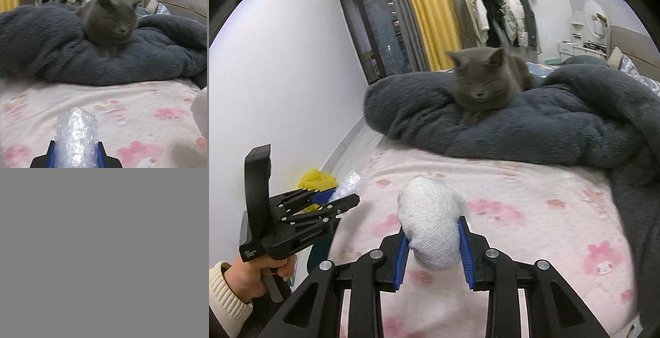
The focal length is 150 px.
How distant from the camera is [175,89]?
1.106 ft

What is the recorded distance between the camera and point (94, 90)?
260 millimetres

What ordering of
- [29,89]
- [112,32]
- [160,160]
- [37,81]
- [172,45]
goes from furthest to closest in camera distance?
[172,45], [112,32], [37,81], [29,89], [160,160]

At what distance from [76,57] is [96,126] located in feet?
0.59

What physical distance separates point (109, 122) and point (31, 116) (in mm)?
117

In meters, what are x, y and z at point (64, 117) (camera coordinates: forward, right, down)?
(0.114, -0.032, 0.028)

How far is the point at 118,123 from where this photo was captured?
0.21 metres

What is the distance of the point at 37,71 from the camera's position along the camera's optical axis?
0.798 feet

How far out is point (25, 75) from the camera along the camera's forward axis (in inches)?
9.58

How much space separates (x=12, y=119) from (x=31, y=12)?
190 mm

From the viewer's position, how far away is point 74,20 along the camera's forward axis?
274 millimetres

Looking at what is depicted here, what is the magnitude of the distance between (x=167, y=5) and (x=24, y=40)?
1981 mm

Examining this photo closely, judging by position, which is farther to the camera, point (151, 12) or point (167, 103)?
point (151, 12)

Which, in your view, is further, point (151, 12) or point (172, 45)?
point (151, 12)

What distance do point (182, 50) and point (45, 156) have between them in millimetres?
442

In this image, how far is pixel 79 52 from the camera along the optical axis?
281 millimetres

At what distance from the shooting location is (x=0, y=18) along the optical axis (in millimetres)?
187

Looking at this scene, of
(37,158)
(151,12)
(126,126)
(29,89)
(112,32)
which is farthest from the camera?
(151,12)

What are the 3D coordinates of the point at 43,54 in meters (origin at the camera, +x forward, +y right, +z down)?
(0.232, -0.100, -0.053)

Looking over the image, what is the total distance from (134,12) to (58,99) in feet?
0.81

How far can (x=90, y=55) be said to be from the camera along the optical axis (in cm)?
29.0

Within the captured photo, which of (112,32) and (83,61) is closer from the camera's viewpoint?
(83,61)

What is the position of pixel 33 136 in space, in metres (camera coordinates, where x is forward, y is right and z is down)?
(0.165, -0.090, 0.068)
